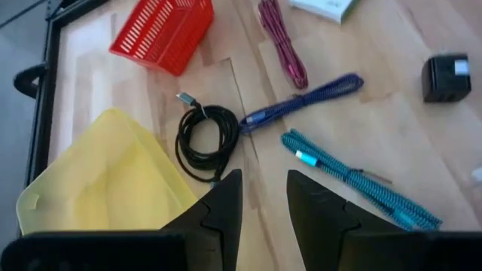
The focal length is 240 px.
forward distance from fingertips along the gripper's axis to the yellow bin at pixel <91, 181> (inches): 8.9
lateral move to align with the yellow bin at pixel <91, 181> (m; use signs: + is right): -0.242
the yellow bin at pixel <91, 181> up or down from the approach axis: down
